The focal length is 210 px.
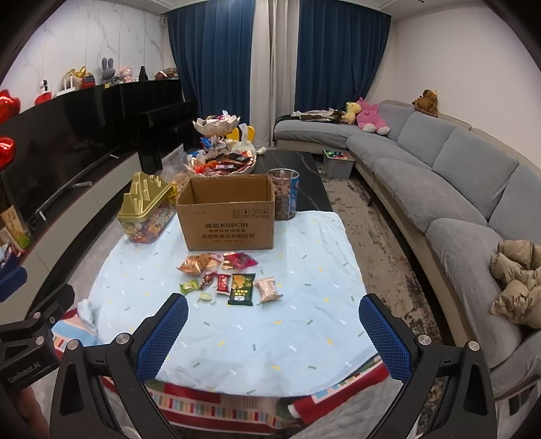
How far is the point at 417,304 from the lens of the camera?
32.28 inches

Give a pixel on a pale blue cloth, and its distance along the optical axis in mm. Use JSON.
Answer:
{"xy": [271, 331], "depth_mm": 372}

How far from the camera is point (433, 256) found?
73.5cm

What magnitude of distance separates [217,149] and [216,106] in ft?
5.868

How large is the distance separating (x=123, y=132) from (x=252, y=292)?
201.0 centimetres

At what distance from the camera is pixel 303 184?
867 millimetres

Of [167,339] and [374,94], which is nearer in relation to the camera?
[167,339]

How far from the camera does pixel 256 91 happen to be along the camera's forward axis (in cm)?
221.0

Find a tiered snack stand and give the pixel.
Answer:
[220,149]

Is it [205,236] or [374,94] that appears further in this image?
[374,94]

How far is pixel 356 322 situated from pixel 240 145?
37.81 inches

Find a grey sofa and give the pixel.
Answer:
(456, 189)

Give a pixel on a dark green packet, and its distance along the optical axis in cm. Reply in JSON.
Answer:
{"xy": [242, 289], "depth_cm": 44.0}

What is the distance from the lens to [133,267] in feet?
1.569

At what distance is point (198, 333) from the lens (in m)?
0.359

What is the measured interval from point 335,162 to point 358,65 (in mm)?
1658

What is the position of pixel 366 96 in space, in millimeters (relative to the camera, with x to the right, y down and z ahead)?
(1291, -1898, 2244)

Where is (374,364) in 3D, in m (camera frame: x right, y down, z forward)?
(0.171, 0.224, 0.270)

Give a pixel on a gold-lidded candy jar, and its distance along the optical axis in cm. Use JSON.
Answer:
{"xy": [145, 209], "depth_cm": 51.4}

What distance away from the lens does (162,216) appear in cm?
59.9

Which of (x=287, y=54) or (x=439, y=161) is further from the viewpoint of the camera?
(x=287, y=54)

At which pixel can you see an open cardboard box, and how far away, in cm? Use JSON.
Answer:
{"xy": [228, 216], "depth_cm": 47.0}

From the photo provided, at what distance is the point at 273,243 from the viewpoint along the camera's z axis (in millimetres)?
542
